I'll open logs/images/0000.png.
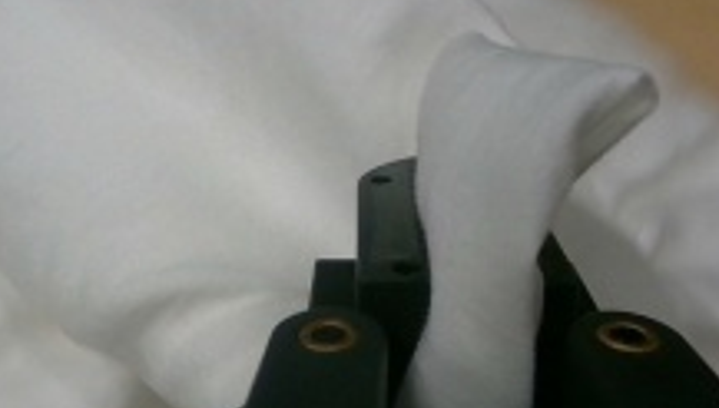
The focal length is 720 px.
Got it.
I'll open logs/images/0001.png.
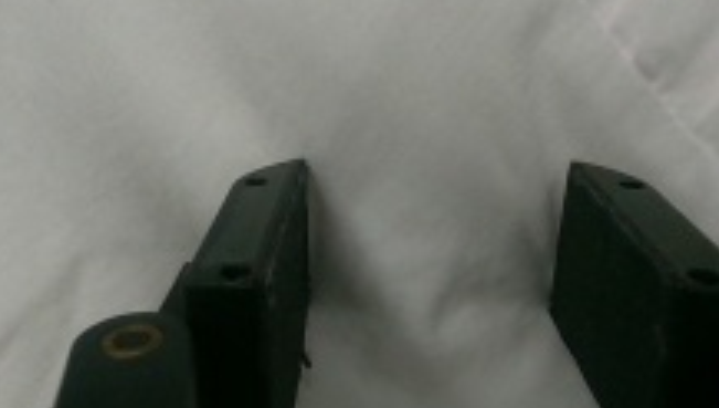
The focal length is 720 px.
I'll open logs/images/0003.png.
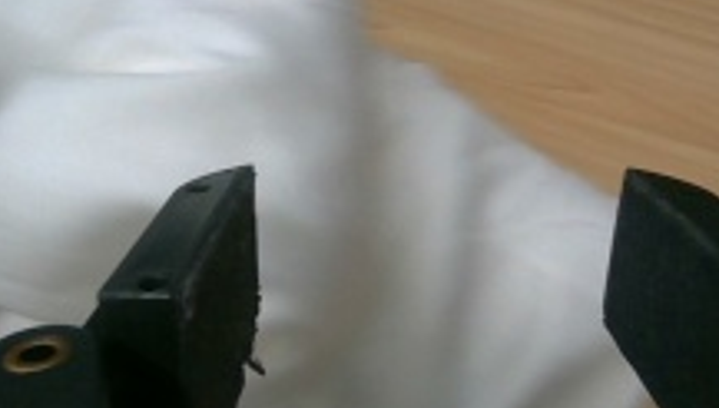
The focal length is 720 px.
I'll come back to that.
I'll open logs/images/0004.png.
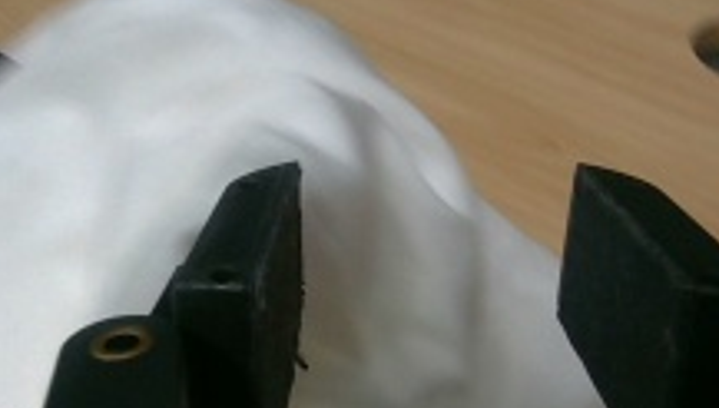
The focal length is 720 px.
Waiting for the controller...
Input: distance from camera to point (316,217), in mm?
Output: 136 millimetres.
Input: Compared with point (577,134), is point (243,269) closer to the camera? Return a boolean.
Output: True
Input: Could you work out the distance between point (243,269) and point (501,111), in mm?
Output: 243 millimetres.
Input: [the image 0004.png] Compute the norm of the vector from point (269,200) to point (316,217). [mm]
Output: 42 millimetres.
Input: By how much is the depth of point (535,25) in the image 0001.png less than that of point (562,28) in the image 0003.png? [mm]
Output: 180 millimetres.
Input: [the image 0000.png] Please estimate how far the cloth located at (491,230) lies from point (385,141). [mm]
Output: 47 millimetres.
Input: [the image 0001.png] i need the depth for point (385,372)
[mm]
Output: 113 millimetres.
